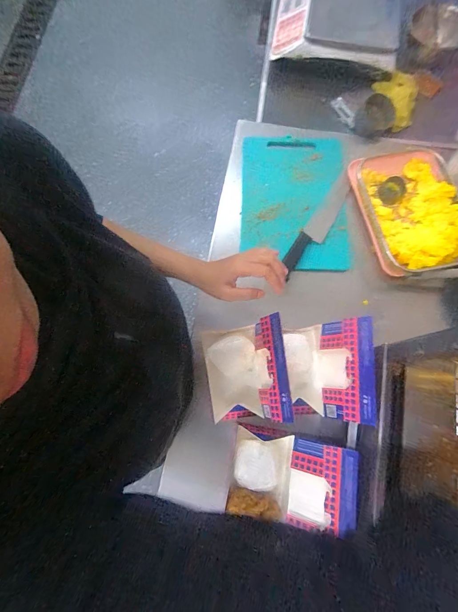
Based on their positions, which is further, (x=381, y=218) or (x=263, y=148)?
(x=263, y=148)

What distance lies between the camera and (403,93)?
0.79 meters

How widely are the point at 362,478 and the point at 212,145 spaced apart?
68.30 inches

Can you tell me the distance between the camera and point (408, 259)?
2.122 ft

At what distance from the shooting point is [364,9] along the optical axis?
0.86 m

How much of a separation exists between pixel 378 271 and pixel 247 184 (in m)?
0.38

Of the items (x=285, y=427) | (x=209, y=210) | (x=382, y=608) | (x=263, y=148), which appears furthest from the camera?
(x=209, y=210)

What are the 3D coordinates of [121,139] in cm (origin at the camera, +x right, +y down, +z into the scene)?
(-60.7, -93.6, 169.5)

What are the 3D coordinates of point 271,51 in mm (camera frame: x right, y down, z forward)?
(118, -696, 824)

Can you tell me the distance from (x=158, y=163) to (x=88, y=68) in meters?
0.74

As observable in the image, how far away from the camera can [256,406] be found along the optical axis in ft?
1.88

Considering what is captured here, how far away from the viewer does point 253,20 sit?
1856 millimetres

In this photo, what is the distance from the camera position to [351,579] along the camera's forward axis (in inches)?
15.41

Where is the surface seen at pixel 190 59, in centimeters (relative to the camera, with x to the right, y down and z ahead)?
(-23.9, -154.7, 189.1)

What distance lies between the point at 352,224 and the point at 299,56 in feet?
1.59

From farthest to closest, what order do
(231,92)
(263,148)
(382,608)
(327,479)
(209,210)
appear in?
(231,92), (209,210), (263,148), (327,479), (382,608)

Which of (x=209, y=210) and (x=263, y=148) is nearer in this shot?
(x=263, y=148)

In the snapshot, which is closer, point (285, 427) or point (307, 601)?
point (307, 601)

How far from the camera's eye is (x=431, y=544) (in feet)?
1.26

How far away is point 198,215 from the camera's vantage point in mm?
1607

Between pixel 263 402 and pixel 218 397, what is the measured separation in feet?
0.30

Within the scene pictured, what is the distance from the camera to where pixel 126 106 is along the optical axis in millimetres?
1750

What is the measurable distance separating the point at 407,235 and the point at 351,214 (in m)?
0.13
